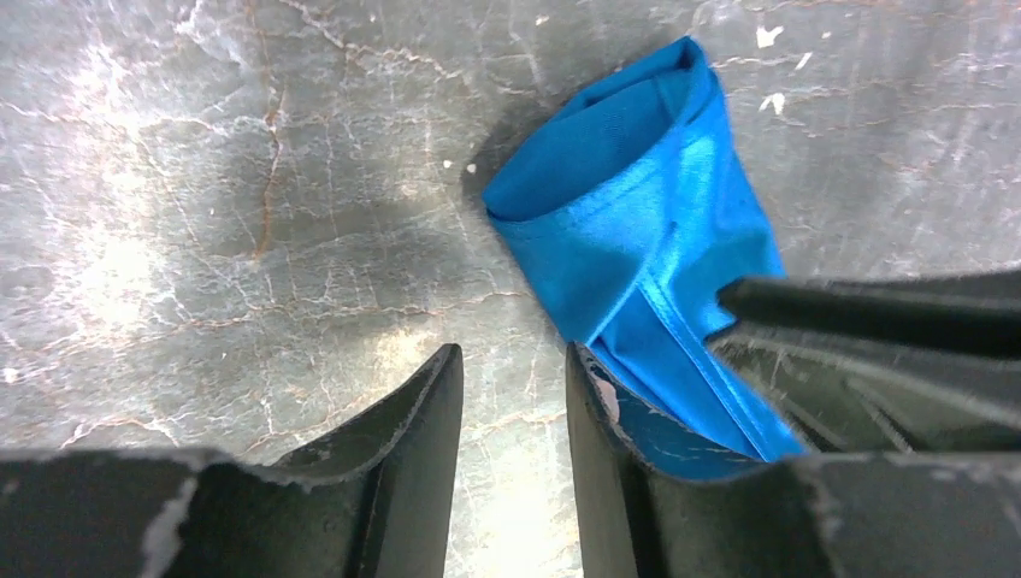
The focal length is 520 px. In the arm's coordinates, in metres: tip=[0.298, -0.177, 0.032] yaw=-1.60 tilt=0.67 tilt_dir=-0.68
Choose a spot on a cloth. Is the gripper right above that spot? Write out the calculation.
Cloth: at (629, 217)
Where the gripper would land: (478, 322)
Offset right in the picture: about 0.031 m
Offset up in the picture: about 0.039 m
Picture right, in the arm's axes = (cos(yaw), sin(yaw)) = (cos(-1.60), sin(-1.60)) = (-0.029, -1.000)
Picture up, in the arm's axes = (-sin(yaw), cos(yaw)) = (1.000, -0.029)
Move = offset right * picture right + offset up * picture up = 0.031 * (-0.029, -1.000) + 0.039 * (1.000, -0.029) = (0.038, -0.032) m
Goal = tip + move = (0.298, -0.177) + (0.038, -0.032) = (0.336, -0.209) m
Distance to move = sqrt(0.038^2 + (-0.032)^2) = 0.050 m
Lined up (within 0.02 m)? 0.050 >= 0.02, so no
